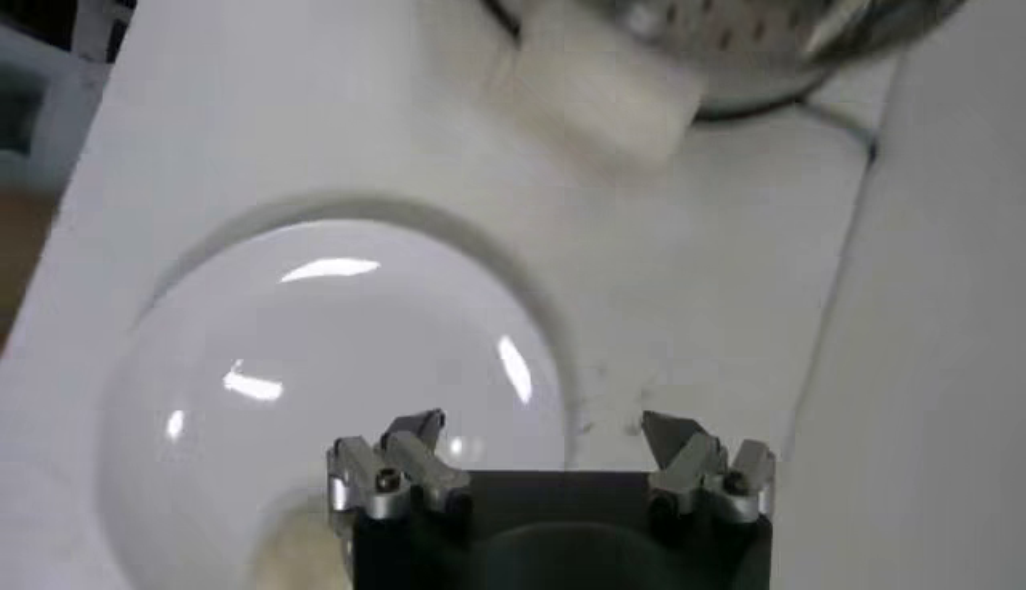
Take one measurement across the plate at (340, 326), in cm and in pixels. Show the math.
Actual size ≈ 30.2 cm
Opposite edges: (101, 465), (522, 310)
Size in the image = sqrt((522 - 101)^2 + (465 - 310)^2) = 449 px
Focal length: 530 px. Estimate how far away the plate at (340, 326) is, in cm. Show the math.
Depth = focal length * actual size / size in the image = 530 * 30.2 / 449 = 35.6 cm
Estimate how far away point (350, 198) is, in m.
0.389
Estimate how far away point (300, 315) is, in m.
0.380
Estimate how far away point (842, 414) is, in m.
0.440
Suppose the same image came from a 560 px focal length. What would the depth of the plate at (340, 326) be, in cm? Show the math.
Depth = focal length * actual size / size in the image = 560 * 30.2 / 449 = 37.7 cm
